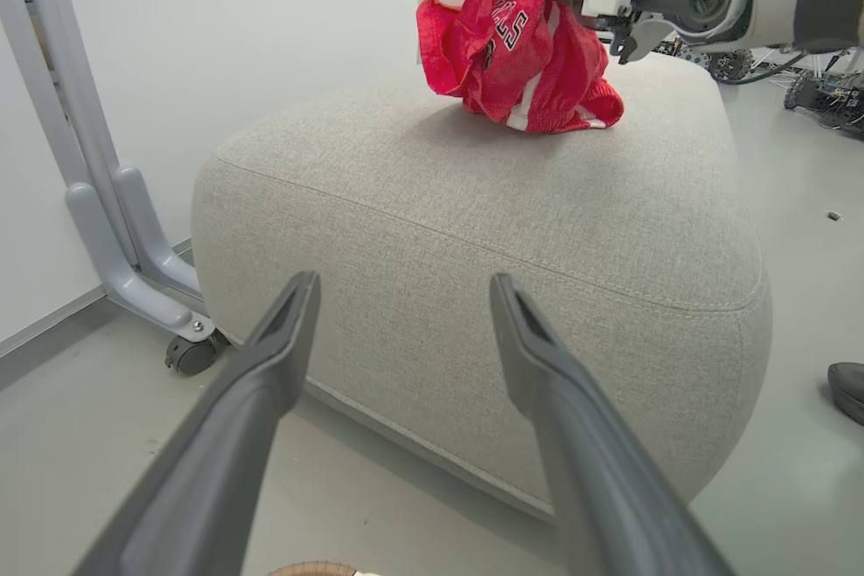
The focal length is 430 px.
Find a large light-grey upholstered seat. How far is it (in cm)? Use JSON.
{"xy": [488, 250], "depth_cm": 31.6}
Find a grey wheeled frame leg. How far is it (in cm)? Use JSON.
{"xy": [111, 255], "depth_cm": 61.6}
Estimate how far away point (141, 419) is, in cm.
53.5
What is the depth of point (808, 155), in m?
1.49
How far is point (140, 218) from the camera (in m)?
0.64
